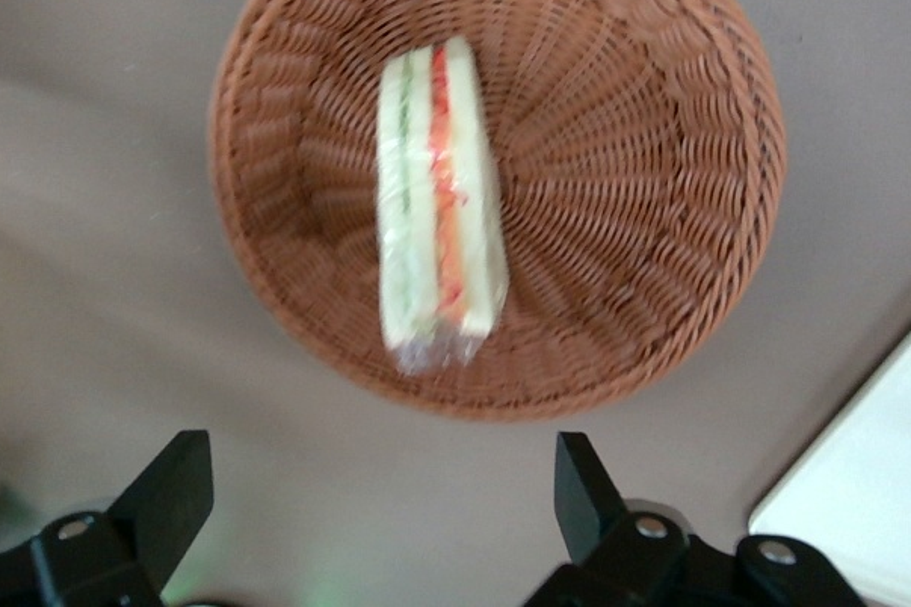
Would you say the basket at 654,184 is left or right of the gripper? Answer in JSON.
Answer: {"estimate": "right"}
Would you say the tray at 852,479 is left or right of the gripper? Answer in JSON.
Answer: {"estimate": "right"}
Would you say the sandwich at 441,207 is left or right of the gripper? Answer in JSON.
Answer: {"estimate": "right"}
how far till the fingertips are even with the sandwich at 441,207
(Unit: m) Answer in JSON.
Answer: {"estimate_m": 0.112}
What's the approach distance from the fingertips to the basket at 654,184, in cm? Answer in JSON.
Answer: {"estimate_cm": 17.7}
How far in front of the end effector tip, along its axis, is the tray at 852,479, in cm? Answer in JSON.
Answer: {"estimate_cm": 21.6}
